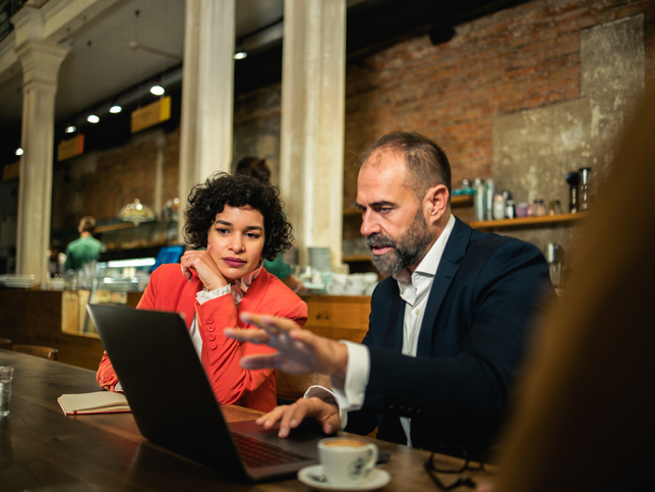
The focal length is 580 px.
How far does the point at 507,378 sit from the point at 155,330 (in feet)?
2.07

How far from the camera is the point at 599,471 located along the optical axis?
26 cm

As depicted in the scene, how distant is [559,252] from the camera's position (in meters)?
5.17

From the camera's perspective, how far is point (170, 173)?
10.9 meters

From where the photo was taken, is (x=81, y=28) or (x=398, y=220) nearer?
(x=398, y=220)

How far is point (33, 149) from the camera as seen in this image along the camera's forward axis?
331 inches

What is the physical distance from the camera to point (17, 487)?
0.83 meters

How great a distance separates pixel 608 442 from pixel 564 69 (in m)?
6.08

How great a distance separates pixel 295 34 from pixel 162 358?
4.57 m

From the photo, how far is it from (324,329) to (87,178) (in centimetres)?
1153

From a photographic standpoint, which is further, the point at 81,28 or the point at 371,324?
the point at 81,28

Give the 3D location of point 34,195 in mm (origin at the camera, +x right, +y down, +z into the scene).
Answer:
(-4249, -736, 8316)

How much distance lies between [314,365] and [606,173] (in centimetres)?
62

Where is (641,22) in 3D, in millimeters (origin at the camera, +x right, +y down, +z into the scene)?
(2784, -1977, 5173)

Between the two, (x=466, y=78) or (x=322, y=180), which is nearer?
(x=322, y=180)

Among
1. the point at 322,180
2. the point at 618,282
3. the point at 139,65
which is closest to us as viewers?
the point at 618,282

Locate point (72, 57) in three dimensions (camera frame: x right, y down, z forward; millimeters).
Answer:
(-4030, -2976, 9093)

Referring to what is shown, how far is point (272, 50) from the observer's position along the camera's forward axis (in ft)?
24.7

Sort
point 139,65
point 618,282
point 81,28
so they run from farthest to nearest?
point 139,65, point 81,28, point 618,282

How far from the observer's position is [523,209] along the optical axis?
5648mm

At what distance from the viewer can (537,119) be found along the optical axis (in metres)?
5.78

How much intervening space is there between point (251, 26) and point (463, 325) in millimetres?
7381

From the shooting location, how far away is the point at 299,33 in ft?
16.5
